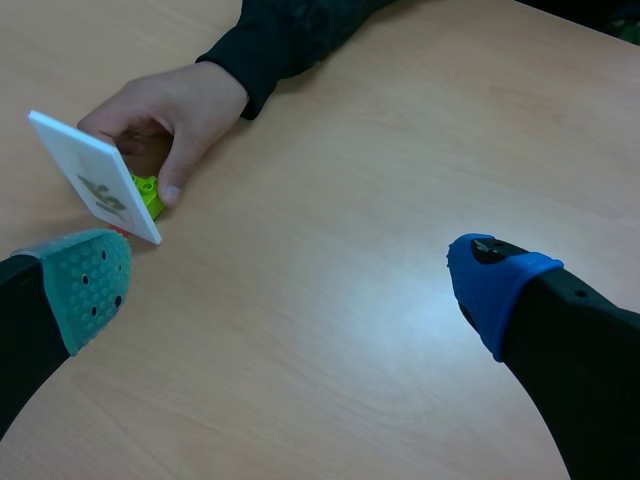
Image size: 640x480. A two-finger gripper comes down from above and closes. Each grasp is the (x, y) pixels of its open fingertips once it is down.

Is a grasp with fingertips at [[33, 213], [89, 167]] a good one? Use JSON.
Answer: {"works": false, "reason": "finger_hits_object"}

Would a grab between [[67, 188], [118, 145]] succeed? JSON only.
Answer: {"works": true}

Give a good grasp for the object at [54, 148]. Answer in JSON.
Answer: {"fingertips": [[28, 158], [153, 178]]}

